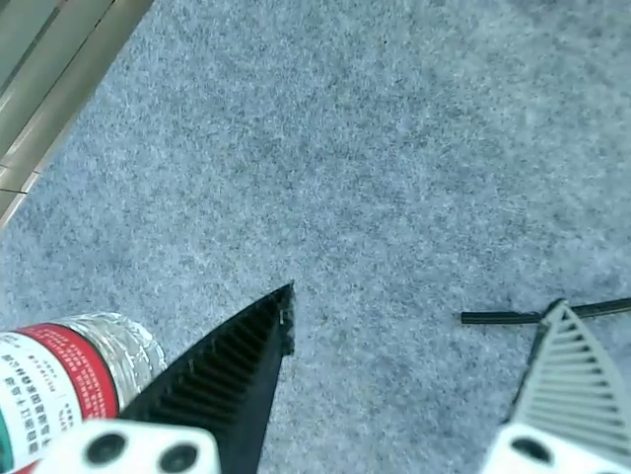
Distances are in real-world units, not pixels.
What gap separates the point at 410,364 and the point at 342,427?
0.040 metres

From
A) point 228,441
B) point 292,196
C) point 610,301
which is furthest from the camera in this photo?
point 292,196

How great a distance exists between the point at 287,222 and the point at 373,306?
5.3 centimetres

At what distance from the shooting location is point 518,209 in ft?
0.554

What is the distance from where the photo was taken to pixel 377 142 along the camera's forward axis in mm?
189

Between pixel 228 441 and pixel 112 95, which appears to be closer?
pixel 228 441

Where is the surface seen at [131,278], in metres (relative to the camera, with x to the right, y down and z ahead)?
(-0.092, 0.020, 0.226)

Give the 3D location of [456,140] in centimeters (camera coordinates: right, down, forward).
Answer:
(5.7, -4.0, 17.9)

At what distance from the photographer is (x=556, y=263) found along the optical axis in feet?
0.536

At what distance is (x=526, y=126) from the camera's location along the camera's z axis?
0.169 meters

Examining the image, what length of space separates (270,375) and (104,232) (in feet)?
0.525

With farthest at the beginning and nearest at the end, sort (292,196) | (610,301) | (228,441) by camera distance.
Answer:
(292,196), (610,301), (228,441)

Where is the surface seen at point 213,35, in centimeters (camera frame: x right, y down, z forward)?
(-4.8, -9.8, 21.4)

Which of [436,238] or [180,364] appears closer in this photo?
[180,364]

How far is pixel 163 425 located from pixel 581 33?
0.185 metres

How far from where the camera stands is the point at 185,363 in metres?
0.096

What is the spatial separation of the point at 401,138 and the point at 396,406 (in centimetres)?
11.0

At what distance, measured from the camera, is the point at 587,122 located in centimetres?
16.2

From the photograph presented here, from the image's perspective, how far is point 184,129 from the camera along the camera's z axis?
220mm

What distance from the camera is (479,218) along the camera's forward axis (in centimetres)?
17.4

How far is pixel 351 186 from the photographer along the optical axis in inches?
7.58

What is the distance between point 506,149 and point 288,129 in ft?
0.302
